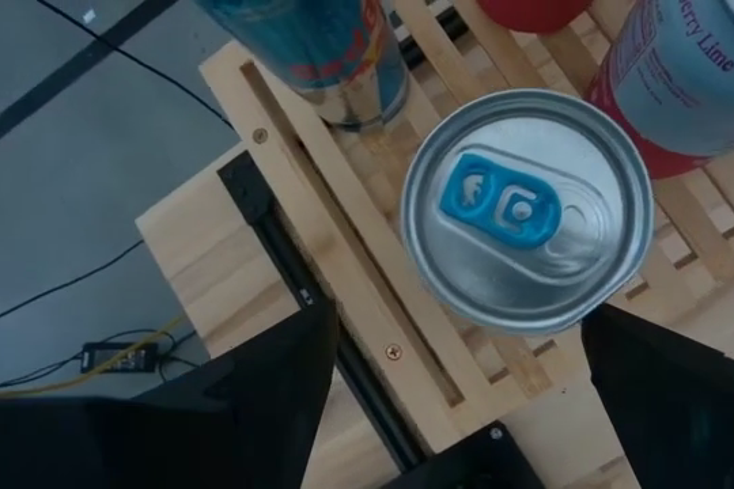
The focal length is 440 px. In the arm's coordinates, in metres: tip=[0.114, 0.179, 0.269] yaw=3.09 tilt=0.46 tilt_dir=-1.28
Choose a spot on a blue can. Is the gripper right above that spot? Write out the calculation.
Blue can: pixel (320, 55)
Where the gripper would land: (471, 325)
Offset right in the image: about -0.053 m
Offset up in the image: about 0.087 m
Image right, in the arm's axes = (cos(yaw), sin(yaw)) = (cos(3.09), sin(3.09)) = (-0.999, 0.052)
Image up, in the arm's axes = (-sin(yaw), cos(yaw)) = (-0.052, -0.999)
Move = offset right * image right + offset up * image up = -0.053 * (-0.999, 0.052) + 0.087 * (-0.052, -0.999) = (0.048, -0.090) m
Goal = tip + move = (0.114, 0.179) + (0.048, -0.090) = (0.162, 0.089) m
Distance to move = sqrt(0.048^2 + (-0.090)^2) = 0.102 m
Lined up (within 0.02 m)? 0.102 >= 0.02, so no
